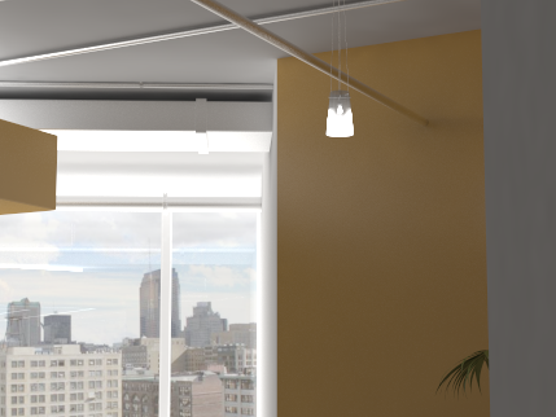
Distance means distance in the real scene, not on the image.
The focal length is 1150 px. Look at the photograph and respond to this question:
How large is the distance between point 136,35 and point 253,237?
8.80 meters

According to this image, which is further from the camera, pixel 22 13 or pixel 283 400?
pixel 283 400

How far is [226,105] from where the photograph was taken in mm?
11117

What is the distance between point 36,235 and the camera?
1778cm

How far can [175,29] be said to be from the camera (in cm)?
917

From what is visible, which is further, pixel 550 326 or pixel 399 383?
pixel 399 383

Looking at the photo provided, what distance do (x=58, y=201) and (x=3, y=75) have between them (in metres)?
4.76

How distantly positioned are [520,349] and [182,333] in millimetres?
16392

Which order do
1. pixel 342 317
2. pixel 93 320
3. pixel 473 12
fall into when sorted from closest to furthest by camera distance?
1. pixel 473 12
2. pixel 342 317
3. pixel 93 320

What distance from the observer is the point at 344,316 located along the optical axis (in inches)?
370

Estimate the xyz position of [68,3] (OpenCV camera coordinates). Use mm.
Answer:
(-1555, -1520, 8548)

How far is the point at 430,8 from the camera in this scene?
866 cm

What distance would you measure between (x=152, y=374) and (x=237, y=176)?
12.2 feet

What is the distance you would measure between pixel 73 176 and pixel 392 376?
25.7 ft

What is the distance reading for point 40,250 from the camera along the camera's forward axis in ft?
58.3

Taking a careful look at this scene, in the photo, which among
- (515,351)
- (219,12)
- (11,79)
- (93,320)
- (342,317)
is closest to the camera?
(515,351)

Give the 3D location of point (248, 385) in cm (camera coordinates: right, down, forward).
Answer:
(-46, 271, 1757)

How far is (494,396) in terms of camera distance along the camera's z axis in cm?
159

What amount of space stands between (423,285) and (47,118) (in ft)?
13.6

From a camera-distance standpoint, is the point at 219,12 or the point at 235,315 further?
the point at 235,315

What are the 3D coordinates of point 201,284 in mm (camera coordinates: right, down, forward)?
(-1183, 1175, 17766)

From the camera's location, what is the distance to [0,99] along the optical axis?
11.1 metres

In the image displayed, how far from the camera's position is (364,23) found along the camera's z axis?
9.04 meters
